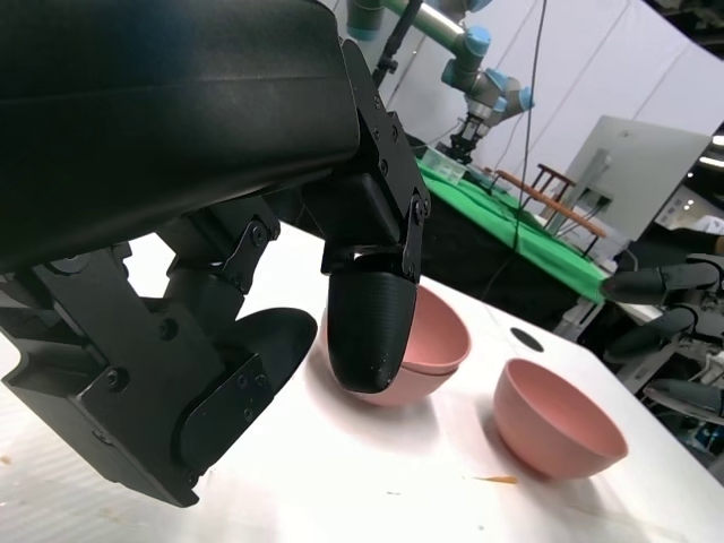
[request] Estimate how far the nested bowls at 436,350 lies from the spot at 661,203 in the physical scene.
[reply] Around 138.5 centimetres
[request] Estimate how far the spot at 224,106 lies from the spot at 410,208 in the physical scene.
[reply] Around 7.5 centimetres
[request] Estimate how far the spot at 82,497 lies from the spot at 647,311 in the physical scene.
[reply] Around 157.3 centimetres
